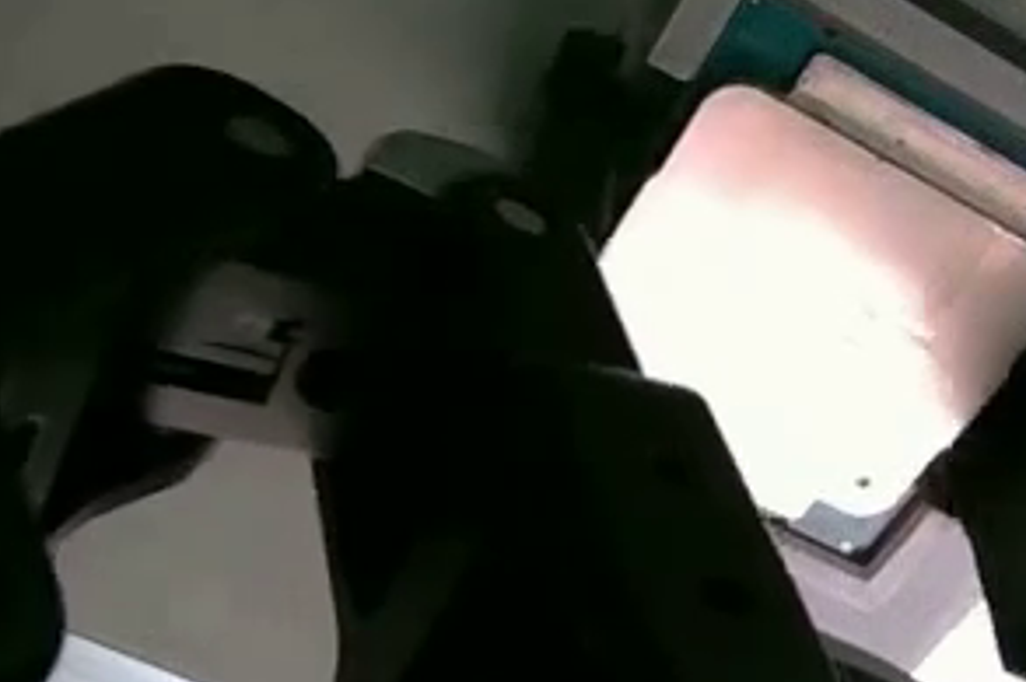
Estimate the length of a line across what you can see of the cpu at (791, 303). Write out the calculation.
True size ≈ 4.3 cm
Edges: (636, 196), (967, 424)
Size in the image = sqrt((967 - 636)^2 + (424 - 196)^2) = 402 px
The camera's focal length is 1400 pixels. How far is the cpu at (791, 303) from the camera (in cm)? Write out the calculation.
Distance from the camera = focal length * true size / size in the image = 1400 * 4.3 / 402 = 15.0 cm
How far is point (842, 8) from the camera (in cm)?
12.9
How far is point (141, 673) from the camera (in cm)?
20.5
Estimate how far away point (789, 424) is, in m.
0.151
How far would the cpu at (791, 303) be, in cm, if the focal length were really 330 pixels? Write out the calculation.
Distance from the camera = focal length * true size / size in the image = 330 * 4.3 / 402 = 3.5 cm
